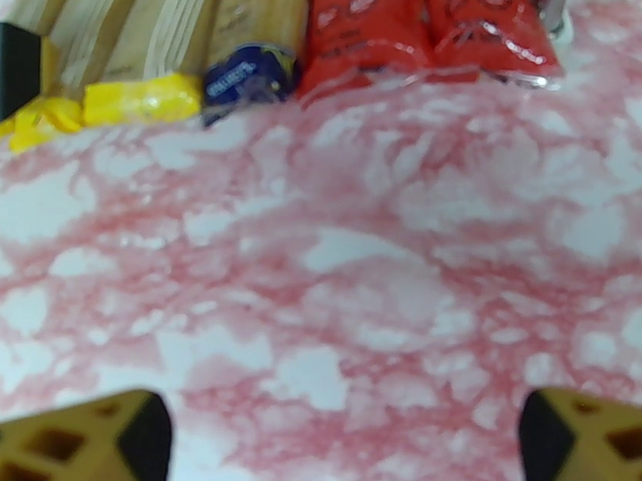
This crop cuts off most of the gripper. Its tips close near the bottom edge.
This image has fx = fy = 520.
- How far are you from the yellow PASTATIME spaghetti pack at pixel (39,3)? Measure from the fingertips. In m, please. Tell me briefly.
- Something like 0.405 m.
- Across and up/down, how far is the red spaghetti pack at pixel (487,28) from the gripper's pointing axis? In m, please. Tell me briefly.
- Shift 0.073 m right and 0.036 m up.
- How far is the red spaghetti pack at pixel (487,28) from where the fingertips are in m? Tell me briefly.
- Around 0.221 m, I'd say.
